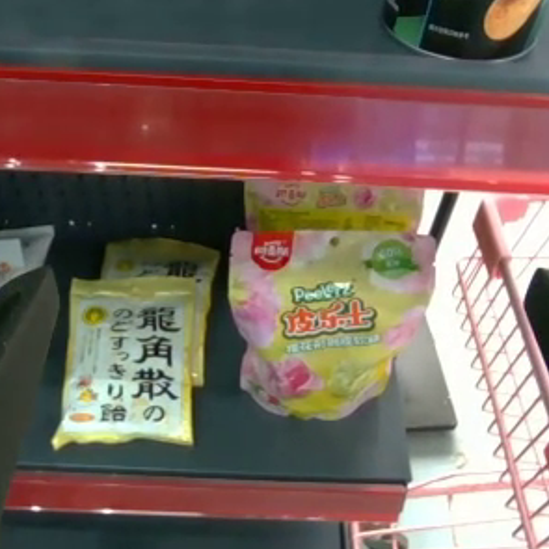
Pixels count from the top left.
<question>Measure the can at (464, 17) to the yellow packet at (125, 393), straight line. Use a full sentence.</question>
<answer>The actual distance between the can at (464, 17) and the yellow packet at (125, 393) is close to 45.8 centimeters.</answer>
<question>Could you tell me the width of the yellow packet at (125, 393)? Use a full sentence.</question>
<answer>The real width of the yellow packet at (125, 393) is roughly 12.2 centimeters.</answer>
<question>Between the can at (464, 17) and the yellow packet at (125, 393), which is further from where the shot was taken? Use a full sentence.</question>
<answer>Comparing the can at (464, 17) and the yellow packet at (125, 393), the more distant object is the yellow packet.</answer>
